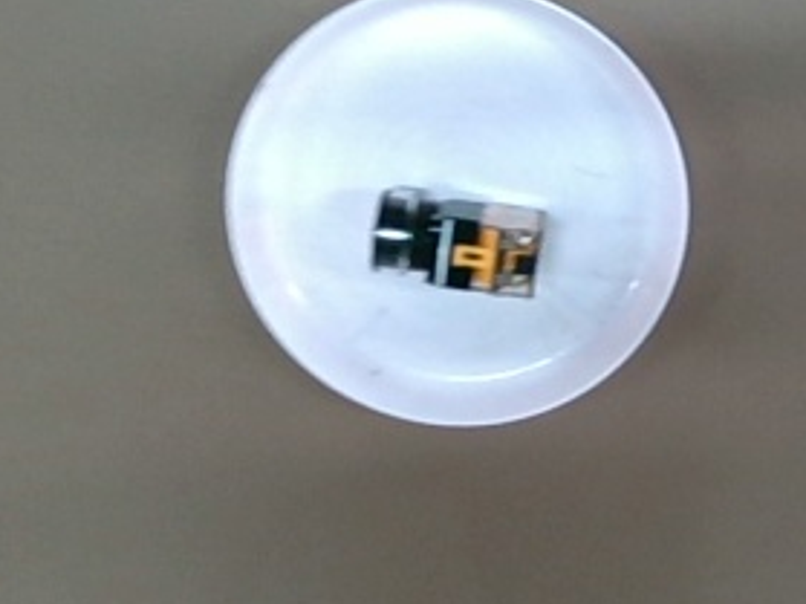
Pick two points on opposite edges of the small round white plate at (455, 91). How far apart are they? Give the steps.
Physical size ≈ 18.6 cm
Edge pixels: (226, 203), (686, 203)
Size in the image = 686 − 226 = 460 px
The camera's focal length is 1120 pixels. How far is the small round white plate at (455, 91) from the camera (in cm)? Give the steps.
Depth = focal length × physical size ÷ size in the image = 1120 × 18.6 ÷ 460 = 45.3 cm
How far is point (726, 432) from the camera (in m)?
0.498
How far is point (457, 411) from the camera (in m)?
0.482
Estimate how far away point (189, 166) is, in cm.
46.5
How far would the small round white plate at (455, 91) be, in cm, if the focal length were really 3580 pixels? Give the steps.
Depth = focal length × physical size ÷ size in the image = 3580 × 18.6 ÷ 460 = 144.8 cm
